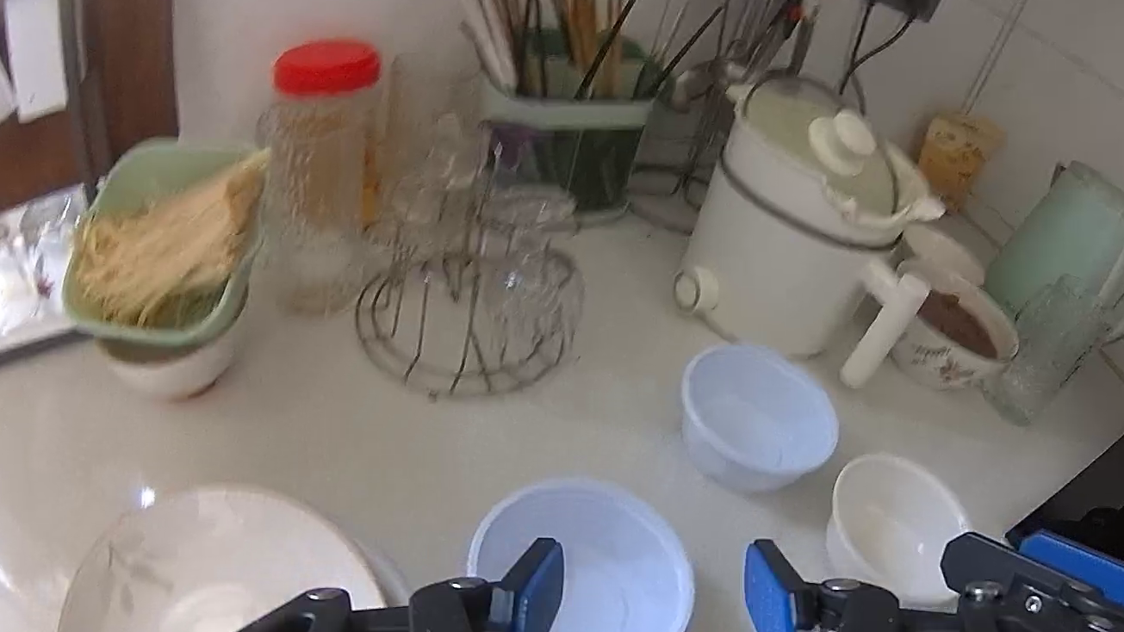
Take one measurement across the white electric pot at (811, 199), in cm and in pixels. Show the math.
Physical size ≈ 15.9 cm
Edge pixels: (718, 168), (864, 293)
Size in pixels = sqrt((864 - 718)^2 + (293 - 168)^2) = 192 px
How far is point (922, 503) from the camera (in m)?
0.452
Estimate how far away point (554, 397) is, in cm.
46.1
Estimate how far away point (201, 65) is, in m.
0.386
